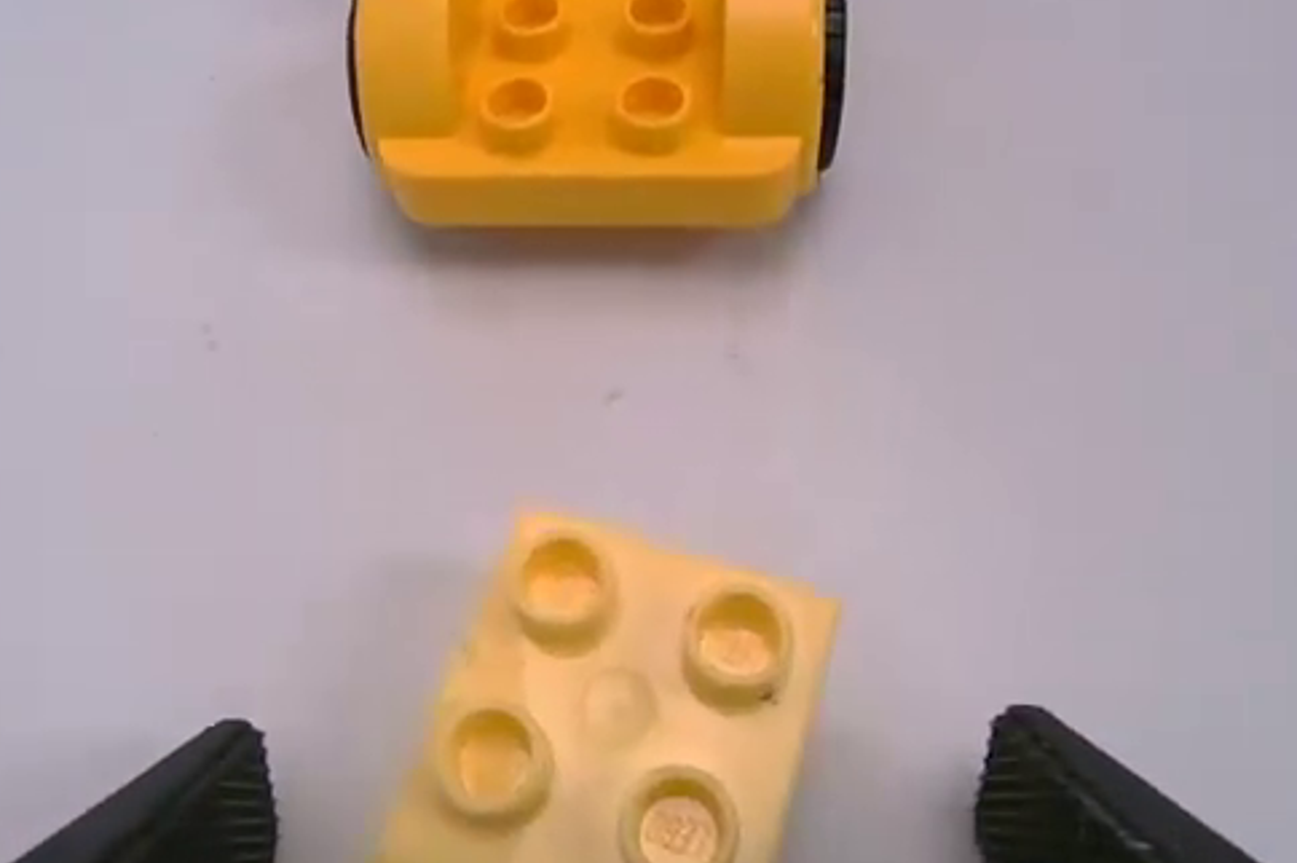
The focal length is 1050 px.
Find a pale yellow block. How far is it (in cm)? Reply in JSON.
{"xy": [623, 746], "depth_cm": 8.9}
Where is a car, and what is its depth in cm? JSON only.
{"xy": [601, 180], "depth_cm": 12.3}
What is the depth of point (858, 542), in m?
0.119
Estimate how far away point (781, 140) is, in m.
0.123
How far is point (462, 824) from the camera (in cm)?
8.7
